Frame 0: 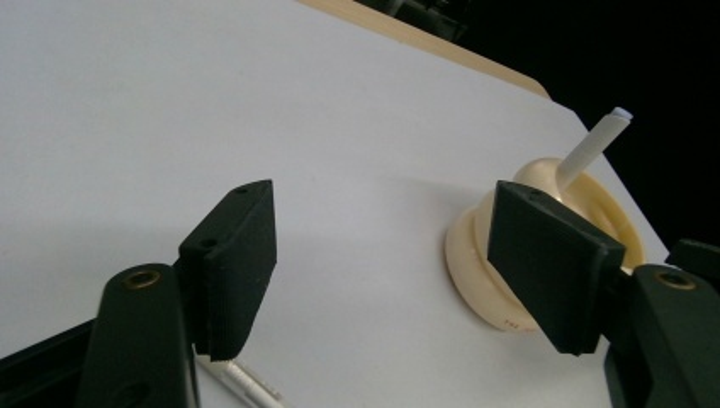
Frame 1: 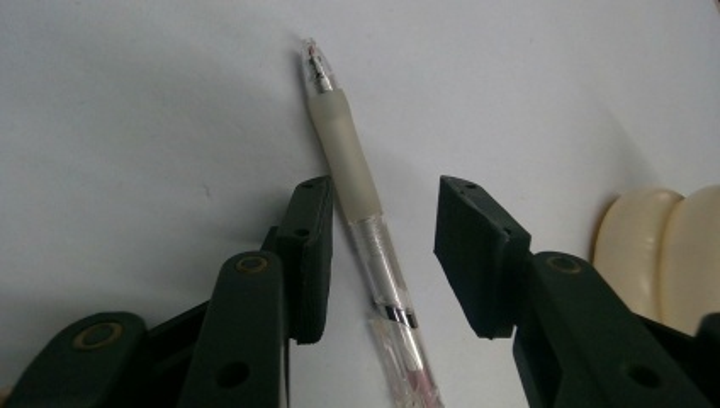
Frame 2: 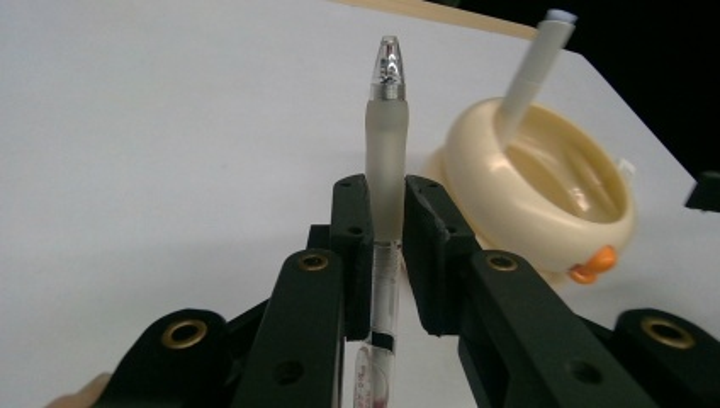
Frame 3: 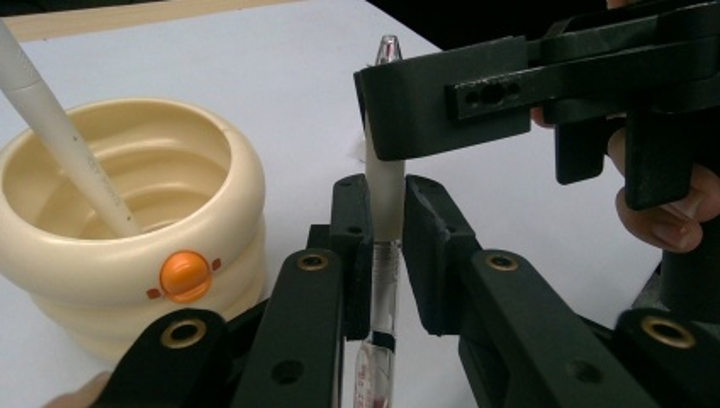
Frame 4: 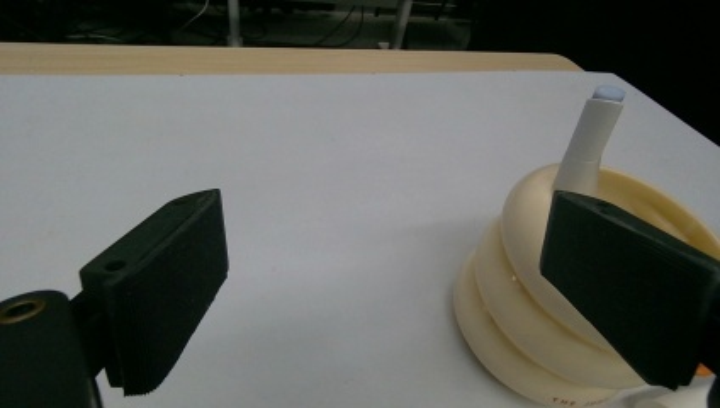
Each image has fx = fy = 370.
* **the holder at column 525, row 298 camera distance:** 6.6 inches
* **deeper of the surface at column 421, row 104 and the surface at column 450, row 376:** the surface at column 421, row 104
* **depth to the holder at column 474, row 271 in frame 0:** 10.0 inches
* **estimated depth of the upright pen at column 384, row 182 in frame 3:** 3.6 inches
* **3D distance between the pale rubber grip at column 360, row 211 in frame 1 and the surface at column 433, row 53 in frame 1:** 2.9 inches
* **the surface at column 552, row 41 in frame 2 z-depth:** 6.0 inches
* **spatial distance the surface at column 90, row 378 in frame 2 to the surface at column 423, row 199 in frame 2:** 6.2 inches
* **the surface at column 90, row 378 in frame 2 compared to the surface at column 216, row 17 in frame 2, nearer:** the surface at column 90, row 378 in frame 2
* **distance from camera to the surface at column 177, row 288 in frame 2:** 7.1 inches
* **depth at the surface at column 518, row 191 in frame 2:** 6.2 inches
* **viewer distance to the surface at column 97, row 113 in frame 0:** 8.1 inches
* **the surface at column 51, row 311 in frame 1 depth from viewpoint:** 3.0 inches
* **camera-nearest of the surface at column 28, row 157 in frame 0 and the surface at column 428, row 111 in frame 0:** the surface at column 28, row 157 in frame 0
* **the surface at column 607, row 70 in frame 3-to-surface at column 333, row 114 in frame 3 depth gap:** 10.6 inches
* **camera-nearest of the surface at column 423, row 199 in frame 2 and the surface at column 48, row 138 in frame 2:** the surface at column 423, row 199 in frame 2
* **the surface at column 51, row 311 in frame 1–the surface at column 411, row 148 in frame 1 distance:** 4.4 inches
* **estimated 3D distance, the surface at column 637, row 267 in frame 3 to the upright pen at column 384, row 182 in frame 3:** 11.9 inches
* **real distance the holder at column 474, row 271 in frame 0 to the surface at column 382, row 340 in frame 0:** 3.2 inches
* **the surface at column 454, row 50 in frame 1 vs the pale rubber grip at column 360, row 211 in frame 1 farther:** the surface at column 454, row 50 in frame 1
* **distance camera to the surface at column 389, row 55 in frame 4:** 19.5 inches
